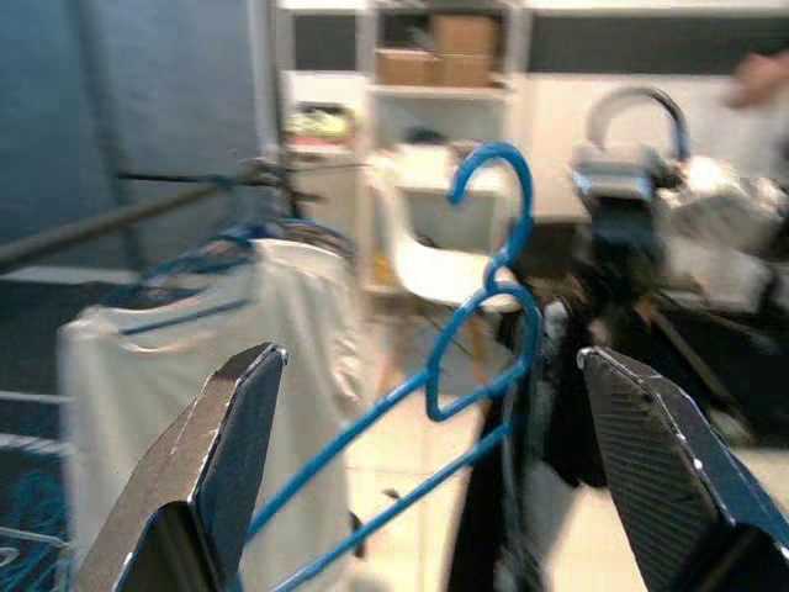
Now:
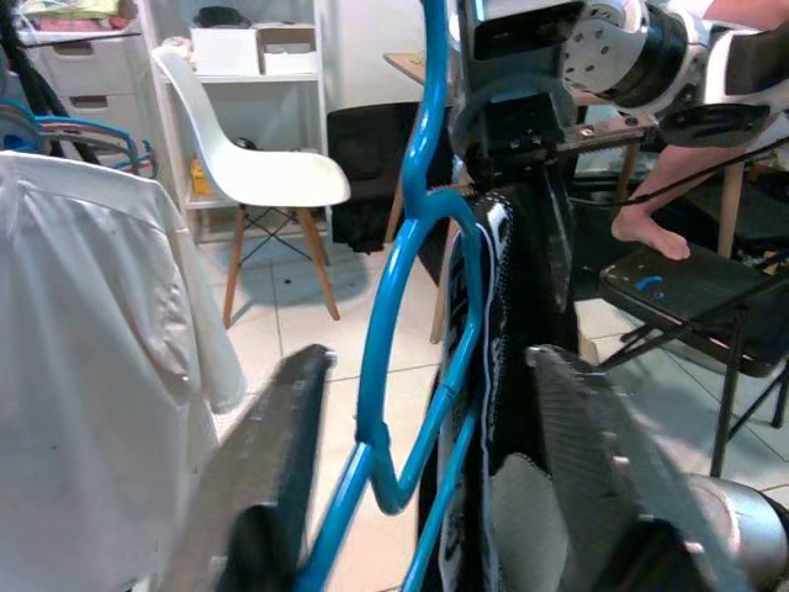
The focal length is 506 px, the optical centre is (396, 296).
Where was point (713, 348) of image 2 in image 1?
out of view
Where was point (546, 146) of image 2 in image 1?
moved
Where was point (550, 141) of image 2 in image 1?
moved
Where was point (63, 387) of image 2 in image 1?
hidden
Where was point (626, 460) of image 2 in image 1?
on the gripper
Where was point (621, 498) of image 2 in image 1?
on the gripper
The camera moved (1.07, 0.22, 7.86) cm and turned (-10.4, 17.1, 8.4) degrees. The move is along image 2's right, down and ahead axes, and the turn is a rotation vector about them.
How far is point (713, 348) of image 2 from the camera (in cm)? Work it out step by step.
In image 1: out of view, so can't triangulate
Depth by eye ≈ 98.7 cm
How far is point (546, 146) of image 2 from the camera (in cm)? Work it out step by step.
In image 1: it moved, so can't triangulate
Depth by eye ≈ 23.4 cm
